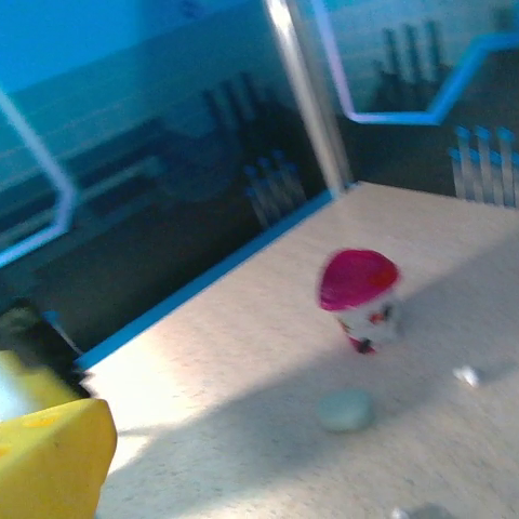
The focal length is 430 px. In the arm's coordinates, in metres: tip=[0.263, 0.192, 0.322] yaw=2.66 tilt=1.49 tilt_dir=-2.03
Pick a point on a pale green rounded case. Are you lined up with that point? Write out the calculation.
Pale green rounded case: pixel (345, 411)
Spot straight below the gripper: below the picture
Offset right in the picture ≈ -0.058 m
Offset up in the picture ≈ 0.237 m
Picture right, in the arm's axes = (cos(yaw), sin(yaw)) = (cos(2.66), sin(2.66)) = (-0.886, 0.463)
Picture up, in the arm's axes = (-sin(yaw), cos(yaw)) = (-0.463, -0.886)
Move = offset right × picture right + offset up × picture up = -0.058 × (-0.886, 0.463) + 0.237 × (-0.463, -0.886) = (-0.058, -0.237) m
Goal = tip + move = (0.263, 0.192) + (-0.058, -0.237) = (0.205, -0.045) m
Length of the move = √((-0.058)² + (-0.237)²) = 0.244 m
Lined up (within 0.02 m)? 0.244 ≥ 0.02, so no
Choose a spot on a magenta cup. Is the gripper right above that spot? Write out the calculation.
Magenta cup: pixel (360, 297)
Spot straight below the gripper: below the picture
Offset right in the picture ≈ -0.016 m
Offset up in the picture ≈ 0.317 m
Picture right, in the arm's axes = (cos(yaw), sin(yaw)) = (cos(2.66), sin(2.66)) = (-0.886, 0.463)
Picture up, in the arm's axes = (-sin(yaw), cos(yaw)) = (-0.463, -0.886)
Move = offset right × picture right + offset up × picture up = -0.016 × (-0.886, 0.463) + 0.317 × (-0.463, -0.886) = (-0.133, -0.288) m
Goal = tip + move = (0.263, 0.192) + (-0.133, -0.288) = (0.130, -0.096) m
Length of the move = √((-0.133)² + (-0.288)²) = 0.317 m
Lined up (within 0.02 m)? 0.317 ≥ 0.02, so no
